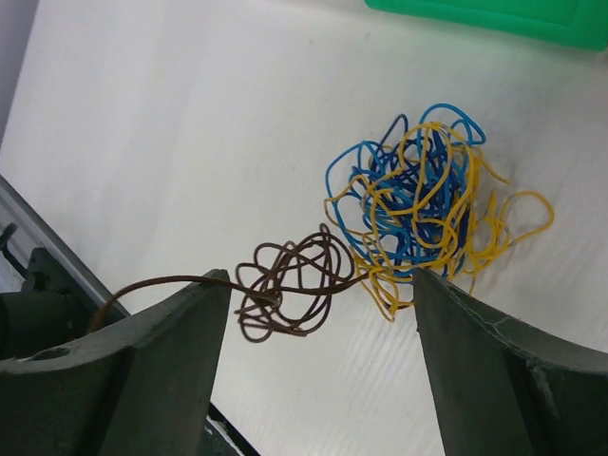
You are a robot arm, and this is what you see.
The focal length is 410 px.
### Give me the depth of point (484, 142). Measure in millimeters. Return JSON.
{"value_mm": 210}

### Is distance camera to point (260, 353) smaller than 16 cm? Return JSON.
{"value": false}

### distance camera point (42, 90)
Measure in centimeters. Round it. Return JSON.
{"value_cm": 50}

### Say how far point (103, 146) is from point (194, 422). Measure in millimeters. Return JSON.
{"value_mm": 377}

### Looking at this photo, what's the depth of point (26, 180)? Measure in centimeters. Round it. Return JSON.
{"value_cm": 51}

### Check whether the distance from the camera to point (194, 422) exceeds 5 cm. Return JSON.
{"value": true}

